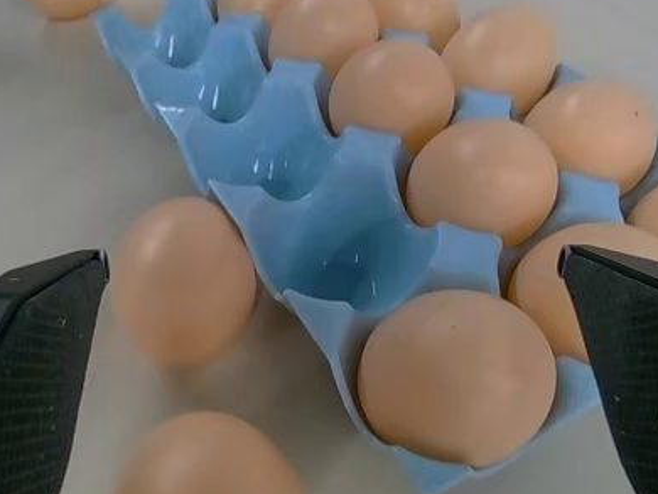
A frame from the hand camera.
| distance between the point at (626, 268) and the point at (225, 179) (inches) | 6.0 |
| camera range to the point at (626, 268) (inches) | 3.5 |
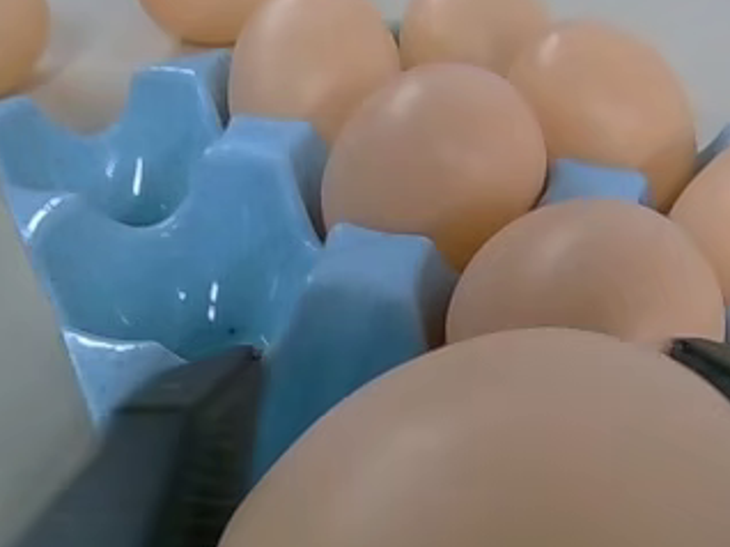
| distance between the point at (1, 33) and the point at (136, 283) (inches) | 4.5 |
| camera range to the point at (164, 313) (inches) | 6.9 |
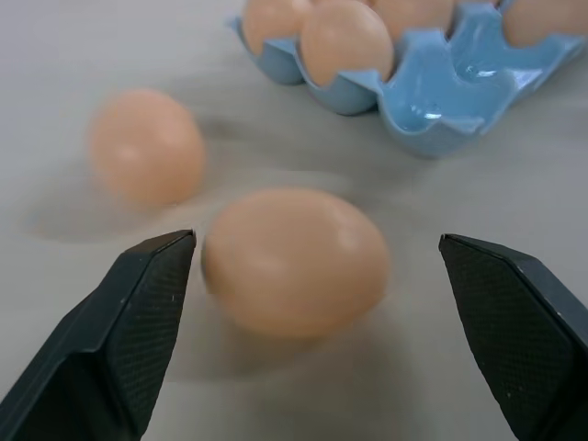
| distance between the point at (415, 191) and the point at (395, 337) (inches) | 2.7 |
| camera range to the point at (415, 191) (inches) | 5.7 |
